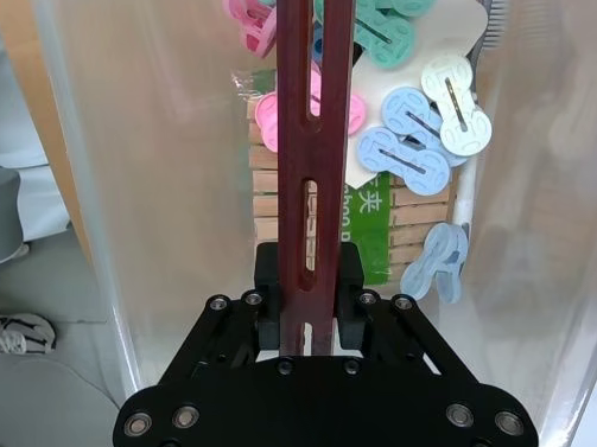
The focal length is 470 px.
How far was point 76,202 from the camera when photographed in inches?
17.35

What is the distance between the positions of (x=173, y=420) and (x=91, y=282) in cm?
113.2

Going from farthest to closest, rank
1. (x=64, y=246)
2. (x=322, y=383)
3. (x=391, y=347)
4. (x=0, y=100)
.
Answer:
(x=64, y=246)
(x=0, y=100)
(x=391, y=347)
(x=322, y=383)

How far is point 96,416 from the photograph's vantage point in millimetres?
1317

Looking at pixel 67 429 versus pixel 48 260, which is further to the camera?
pixel 67 429

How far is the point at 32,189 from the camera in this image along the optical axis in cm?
59.7

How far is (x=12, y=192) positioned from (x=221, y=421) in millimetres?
458

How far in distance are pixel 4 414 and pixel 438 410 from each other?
1636 millimetres

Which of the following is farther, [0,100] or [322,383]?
[0,100]

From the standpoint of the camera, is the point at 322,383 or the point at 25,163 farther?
the point at 25,163

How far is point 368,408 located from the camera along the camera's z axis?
0.11 metres

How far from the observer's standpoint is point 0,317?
3.794 feet

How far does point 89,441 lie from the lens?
1.36m

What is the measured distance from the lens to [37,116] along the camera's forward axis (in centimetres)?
40.6

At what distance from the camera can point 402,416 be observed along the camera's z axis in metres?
0.11

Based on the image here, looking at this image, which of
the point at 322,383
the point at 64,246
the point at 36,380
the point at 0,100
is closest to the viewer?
the point at 322,383

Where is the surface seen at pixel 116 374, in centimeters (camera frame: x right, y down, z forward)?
(-49.1, 40.7, 124.2)

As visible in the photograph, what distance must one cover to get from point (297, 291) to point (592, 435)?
0.43 meters

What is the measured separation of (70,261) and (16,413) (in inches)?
23.76

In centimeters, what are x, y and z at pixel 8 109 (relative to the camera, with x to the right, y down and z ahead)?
(-34.9, -13.7, 53.6)

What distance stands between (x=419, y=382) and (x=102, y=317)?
119.3 centimetres

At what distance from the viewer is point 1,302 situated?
118.5 cm

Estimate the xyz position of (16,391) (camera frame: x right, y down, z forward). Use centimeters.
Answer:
(-82.0, 49.0, 131.4)
